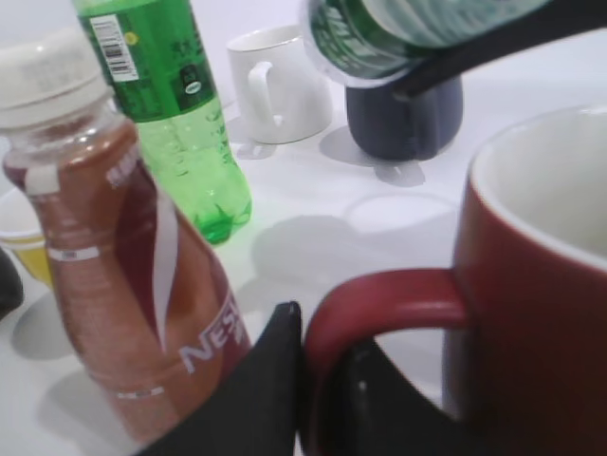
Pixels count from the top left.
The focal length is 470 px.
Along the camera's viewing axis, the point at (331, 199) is 334 mm out.
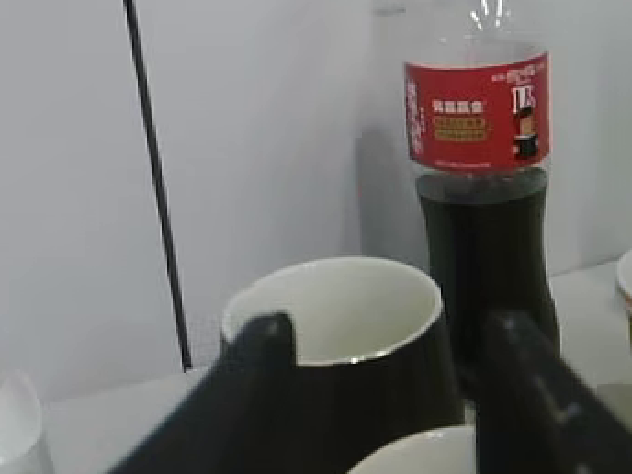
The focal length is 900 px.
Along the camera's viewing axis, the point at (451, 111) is 363 mm out.
